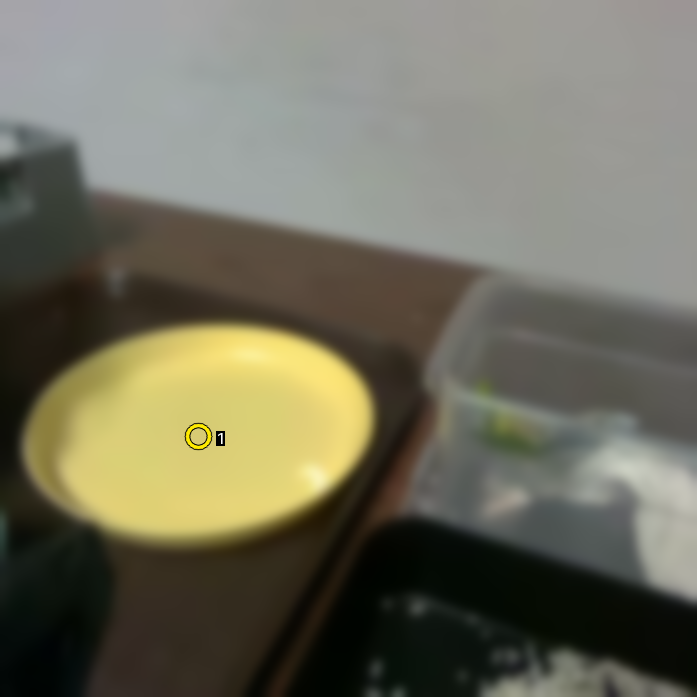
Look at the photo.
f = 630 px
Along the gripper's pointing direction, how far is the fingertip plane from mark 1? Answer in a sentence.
Measured along the approach axis, the fingertips are short of mark 1 by 23 cm.

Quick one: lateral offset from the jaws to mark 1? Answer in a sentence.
Compared with the fingertips, mark 1 sits off to the side by 12 cm left.

